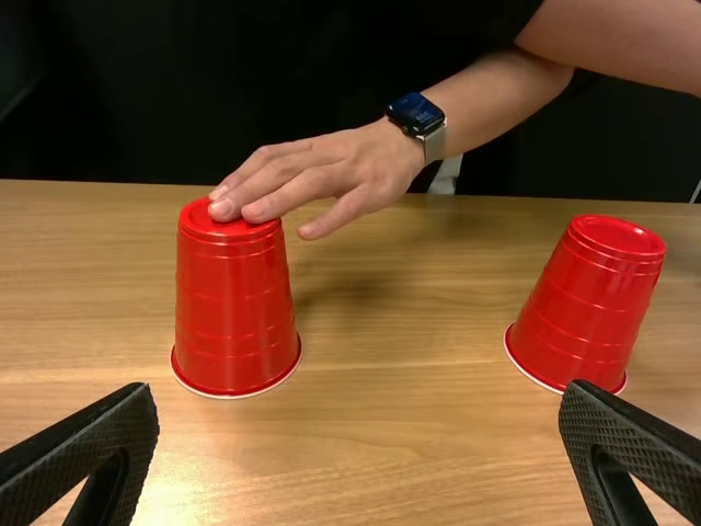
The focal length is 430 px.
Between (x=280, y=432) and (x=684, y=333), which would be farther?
(x=684, y=333)

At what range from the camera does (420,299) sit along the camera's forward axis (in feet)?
1.314

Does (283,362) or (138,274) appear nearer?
(283,362)

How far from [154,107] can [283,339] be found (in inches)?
19.53

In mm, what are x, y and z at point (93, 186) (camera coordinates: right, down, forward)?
(-335, -95, 546)

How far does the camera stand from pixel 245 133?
64.4 cm

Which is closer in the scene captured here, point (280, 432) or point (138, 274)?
point (280, 432)

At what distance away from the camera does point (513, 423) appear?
0.938 feet

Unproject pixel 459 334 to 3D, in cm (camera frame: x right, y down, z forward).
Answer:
(8.9, 6.2, 36.3)

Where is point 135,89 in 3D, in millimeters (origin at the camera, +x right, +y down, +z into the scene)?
(-317, -249, 615)

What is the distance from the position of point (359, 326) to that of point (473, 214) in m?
0.302

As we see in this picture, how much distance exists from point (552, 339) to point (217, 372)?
0.243 metres

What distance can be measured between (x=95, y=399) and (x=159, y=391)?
0.125 feet

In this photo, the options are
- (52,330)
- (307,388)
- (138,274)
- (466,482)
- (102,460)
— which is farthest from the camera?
(138,274)

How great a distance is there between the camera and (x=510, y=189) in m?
0.723

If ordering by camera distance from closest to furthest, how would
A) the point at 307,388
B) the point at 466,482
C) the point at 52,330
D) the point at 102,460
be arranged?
1. the point at 102,460
2. the point at 466,482
3. the point at 307,388
4. the point at 52,330

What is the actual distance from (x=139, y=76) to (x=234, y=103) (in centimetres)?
13.8

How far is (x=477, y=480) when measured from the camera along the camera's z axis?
24.8cm

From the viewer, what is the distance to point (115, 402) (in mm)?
73

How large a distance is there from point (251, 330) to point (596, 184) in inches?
28.77

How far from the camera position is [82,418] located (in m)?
0.069

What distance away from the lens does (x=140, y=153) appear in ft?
2.168

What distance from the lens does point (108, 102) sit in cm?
62.0
